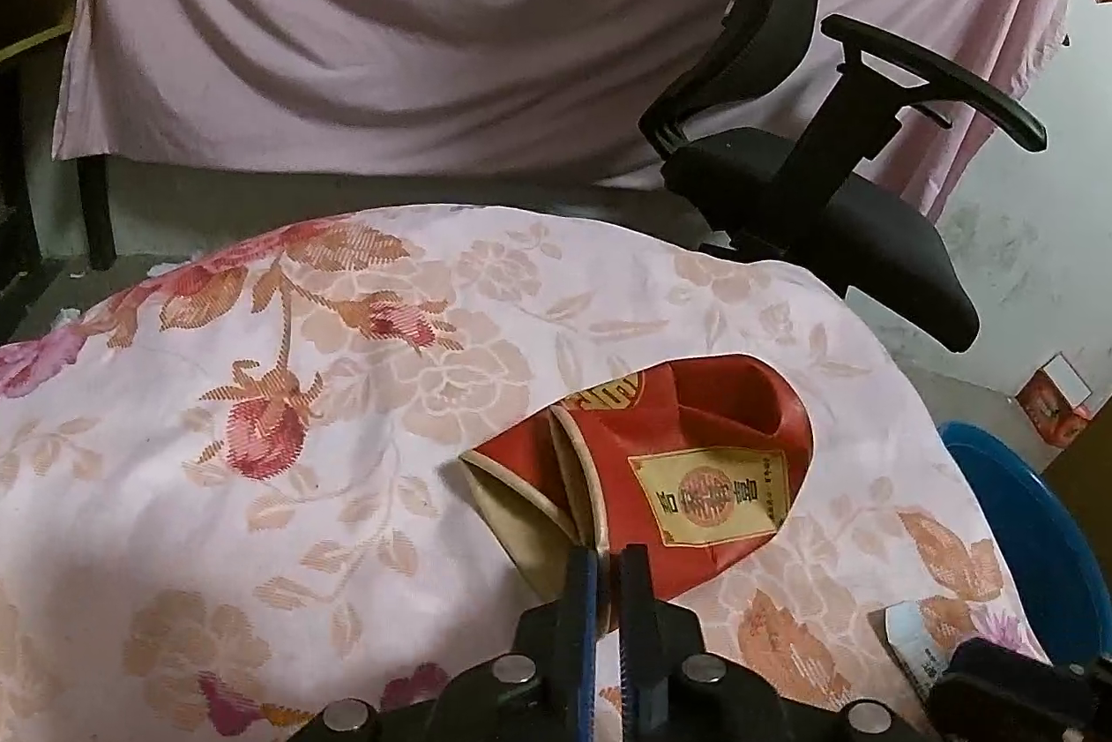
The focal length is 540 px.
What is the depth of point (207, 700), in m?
0.080
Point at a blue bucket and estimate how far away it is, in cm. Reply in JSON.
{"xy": [1049, 558], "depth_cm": 36.8}
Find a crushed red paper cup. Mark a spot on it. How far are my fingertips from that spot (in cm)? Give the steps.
Where the fingertips would meet: at (598, 563), depth ≈ 13.1 cm
Crushed red paper cup: at (687, 459), depth ≈ 14.8 cm
Ahead = object depth - fingertip depth = 14.8 - 13.1 = 1.7 cm
Right of the fingertips ≈ 2.4 cm
Down from the fingertips ≈ -2.5 cm
Total distance = sqrt(ahead^2 + right^2 + down^2) = sqrt(1.7^2 + 2.4^2 + (-2.5)^2) = 3.9 cm
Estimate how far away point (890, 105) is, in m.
0.374
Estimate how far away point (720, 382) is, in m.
0.153
